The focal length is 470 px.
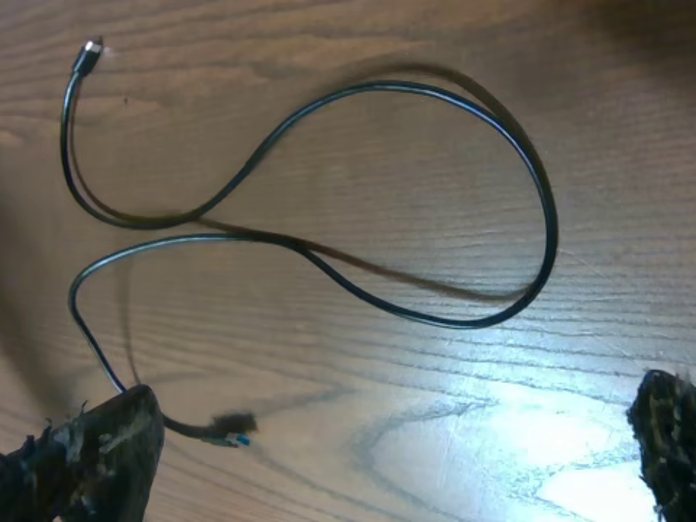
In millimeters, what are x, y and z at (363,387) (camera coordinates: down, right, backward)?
(73, 9, -272)

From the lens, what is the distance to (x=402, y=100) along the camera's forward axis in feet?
0.761

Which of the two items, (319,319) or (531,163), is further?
(319,319)

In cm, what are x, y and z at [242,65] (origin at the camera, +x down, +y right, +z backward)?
(-11.3, -6.0, -27.6)

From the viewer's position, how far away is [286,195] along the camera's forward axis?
0.276 meters

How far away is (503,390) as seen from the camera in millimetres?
230

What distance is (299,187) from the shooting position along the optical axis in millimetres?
271

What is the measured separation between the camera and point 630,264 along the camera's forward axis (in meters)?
0.193

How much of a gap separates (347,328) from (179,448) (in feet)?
0.616

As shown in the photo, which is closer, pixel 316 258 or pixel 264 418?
pixel 316 258

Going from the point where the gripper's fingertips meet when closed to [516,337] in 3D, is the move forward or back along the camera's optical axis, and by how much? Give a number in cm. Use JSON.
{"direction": "forward", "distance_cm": 12.8}

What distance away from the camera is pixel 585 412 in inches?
8.34

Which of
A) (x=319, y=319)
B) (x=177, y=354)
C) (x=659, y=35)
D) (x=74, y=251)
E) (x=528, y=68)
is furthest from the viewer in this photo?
(x=74, y=251)

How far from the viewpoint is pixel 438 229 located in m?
0.233

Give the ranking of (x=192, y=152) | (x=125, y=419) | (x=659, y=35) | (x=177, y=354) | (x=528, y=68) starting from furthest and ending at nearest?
(x=177, y=354) > (x=192, y=152) > (x=528, y=68) > (x=659, y=35) > (x=125, y=419)

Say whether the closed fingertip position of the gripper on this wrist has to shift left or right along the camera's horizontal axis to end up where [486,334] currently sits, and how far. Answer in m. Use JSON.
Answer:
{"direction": "right", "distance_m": 0.062}

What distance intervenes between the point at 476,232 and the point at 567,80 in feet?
0.254

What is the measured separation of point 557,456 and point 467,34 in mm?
205

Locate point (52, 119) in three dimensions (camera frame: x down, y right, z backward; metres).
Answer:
(-0.107, -0.223, -0.372)

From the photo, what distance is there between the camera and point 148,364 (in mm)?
364

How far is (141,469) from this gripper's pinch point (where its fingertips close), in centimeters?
4.7

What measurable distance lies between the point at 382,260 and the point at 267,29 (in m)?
0.143

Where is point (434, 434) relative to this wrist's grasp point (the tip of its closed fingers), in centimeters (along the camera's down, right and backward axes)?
(6.0, 4.0, -15.9)

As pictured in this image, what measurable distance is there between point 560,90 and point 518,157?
33 millimetres

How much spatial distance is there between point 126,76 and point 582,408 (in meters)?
0.341

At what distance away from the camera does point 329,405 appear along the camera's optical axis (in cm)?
28.6

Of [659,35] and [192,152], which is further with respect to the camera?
[192,152]
